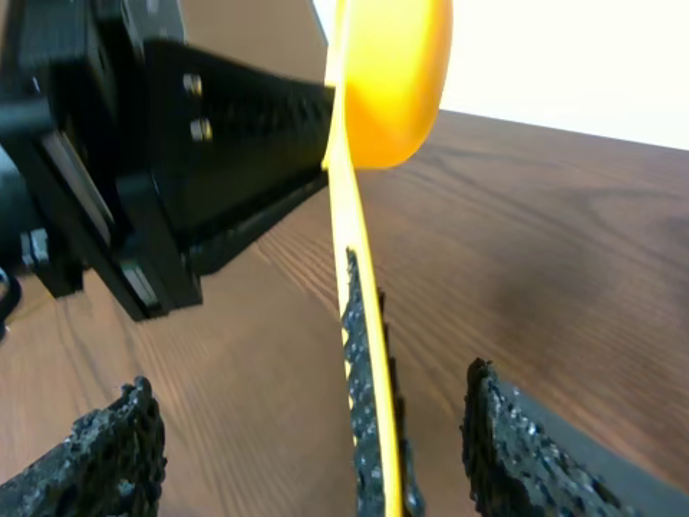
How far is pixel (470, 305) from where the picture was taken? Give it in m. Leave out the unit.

0.420

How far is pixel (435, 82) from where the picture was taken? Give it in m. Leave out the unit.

0.116

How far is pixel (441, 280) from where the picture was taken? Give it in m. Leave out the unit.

0.452

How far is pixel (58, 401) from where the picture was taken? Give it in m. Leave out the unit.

0.513

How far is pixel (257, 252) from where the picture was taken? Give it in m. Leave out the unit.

0.592

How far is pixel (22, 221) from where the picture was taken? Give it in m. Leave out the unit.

0.115

